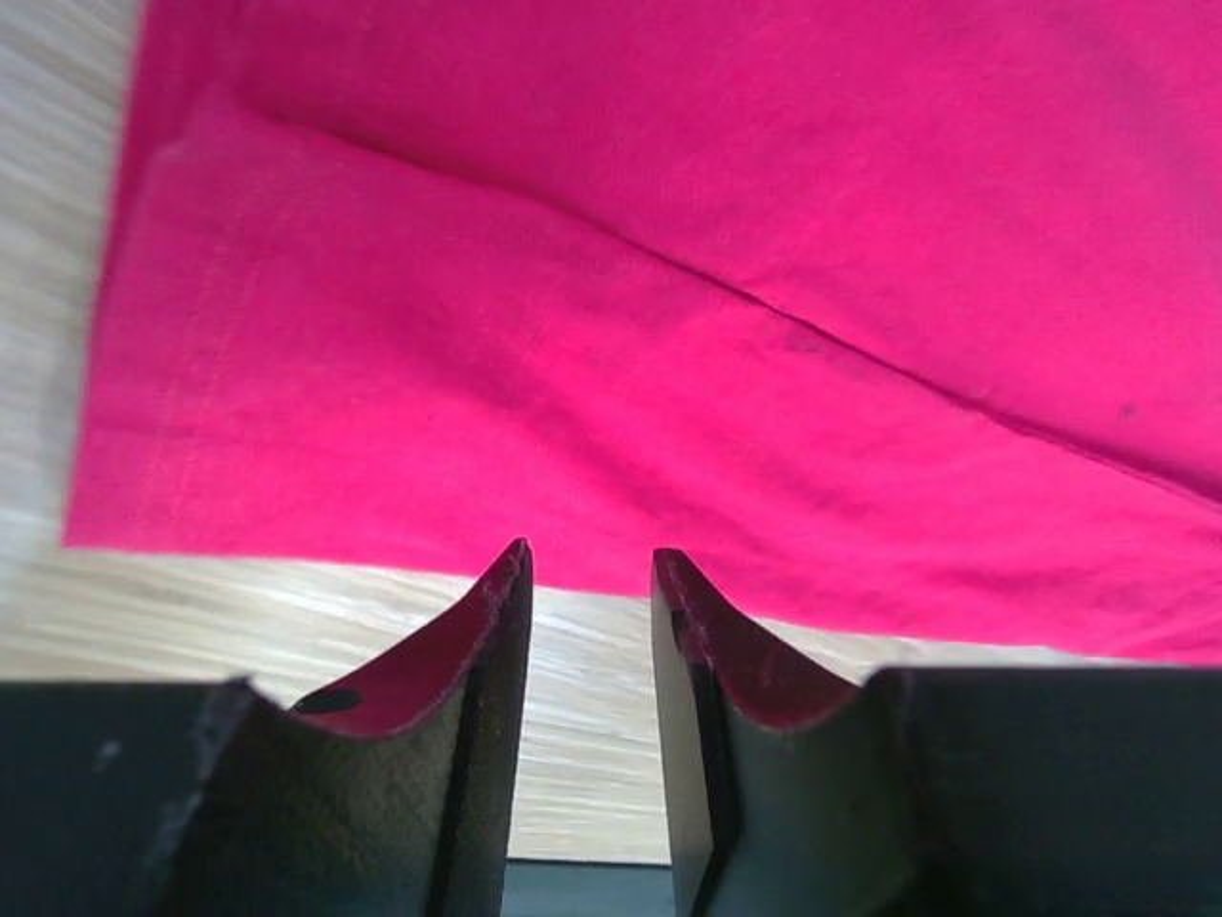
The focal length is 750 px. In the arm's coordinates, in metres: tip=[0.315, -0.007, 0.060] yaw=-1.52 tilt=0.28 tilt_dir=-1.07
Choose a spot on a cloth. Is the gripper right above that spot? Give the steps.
Cloth: at (825, 297)
Spot straight below the gripper: (547, 406)
Error right in the image ~ 0.067 m
Error up in the image ~ 0.024 m
Image right, in the arm's axes = (cos(yaw), sin(yaw)) = (cos(-1.52), sin(-1.52)) = (0.051, -0.999)
Image up, in the arm's axes = (-sin(yaw), cos(yaw)) = (0.999, 0.051)
Move = error right * image right + error up * image up = 0.067 * (0.051, -0.999) + 0.024 * (0.999, 0.051) = (0.027, -0.066) m
New position = tip + move = (0.315, -0.007) + (0.027, -0.066) = (0.342, -0.073) m
Length of the move = sqrt(0.027**2 + (-0.066)**2) = 0.071 m
Lined up (within 0.02 m)? 0.071 >= 0.02, so no
